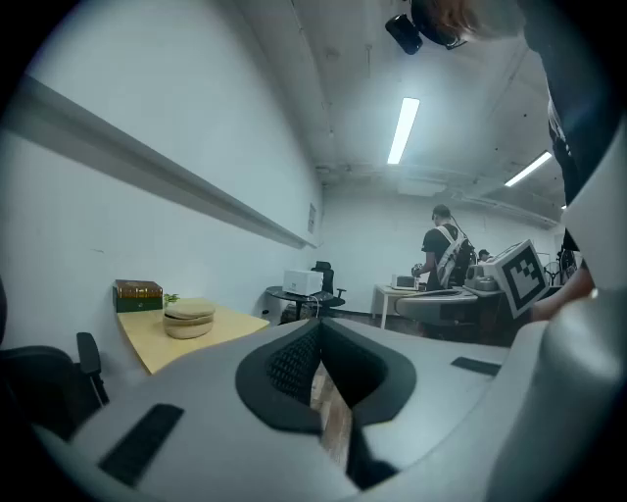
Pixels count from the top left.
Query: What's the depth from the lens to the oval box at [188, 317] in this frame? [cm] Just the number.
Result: 41.9
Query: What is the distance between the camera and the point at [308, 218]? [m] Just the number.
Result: 2.723
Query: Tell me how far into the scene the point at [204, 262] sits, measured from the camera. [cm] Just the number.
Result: 93.0
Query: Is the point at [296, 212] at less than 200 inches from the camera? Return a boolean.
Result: true
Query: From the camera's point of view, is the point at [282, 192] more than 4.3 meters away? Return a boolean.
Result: false
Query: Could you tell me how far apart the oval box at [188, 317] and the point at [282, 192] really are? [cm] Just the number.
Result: 159.6
